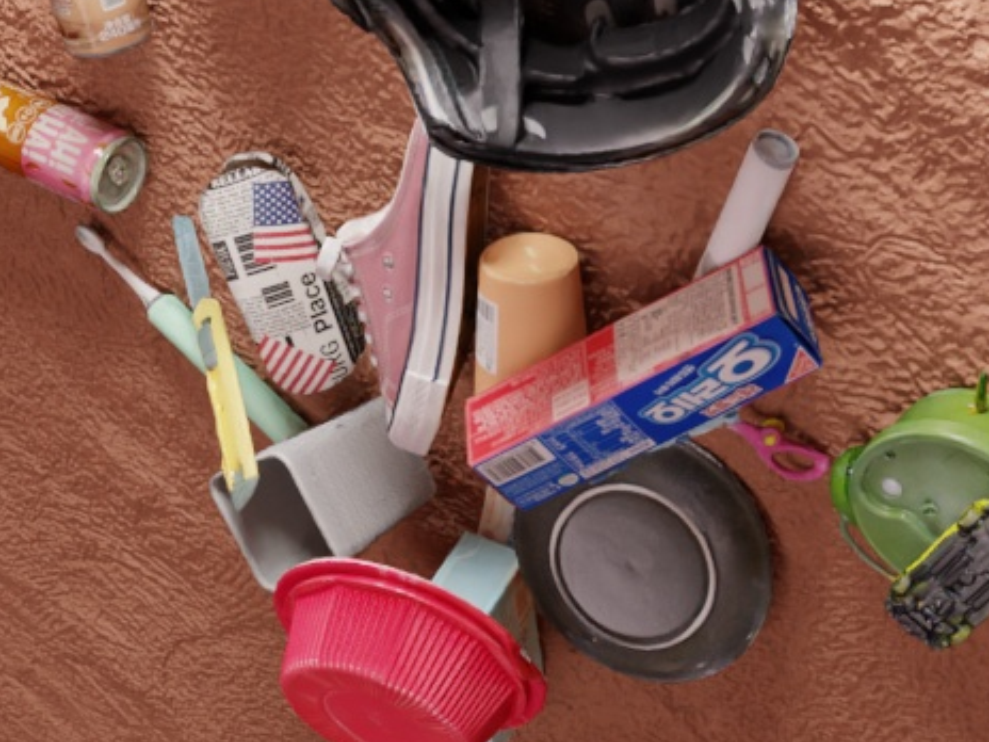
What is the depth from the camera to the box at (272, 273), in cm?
126.1
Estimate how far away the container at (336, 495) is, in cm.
132.2
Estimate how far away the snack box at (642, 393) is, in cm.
110.1
